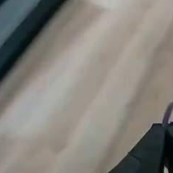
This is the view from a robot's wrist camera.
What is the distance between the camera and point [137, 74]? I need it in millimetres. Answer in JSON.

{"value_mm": 236}

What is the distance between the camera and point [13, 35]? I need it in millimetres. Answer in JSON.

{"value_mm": 277}

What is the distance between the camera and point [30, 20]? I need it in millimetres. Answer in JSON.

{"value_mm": 281}

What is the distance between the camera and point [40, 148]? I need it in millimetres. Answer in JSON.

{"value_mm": 230}

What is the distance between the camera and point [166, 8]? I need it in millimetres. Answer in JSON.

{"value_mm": 262}

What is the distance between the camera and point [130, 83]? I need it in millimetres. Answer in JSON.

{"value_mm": 234}

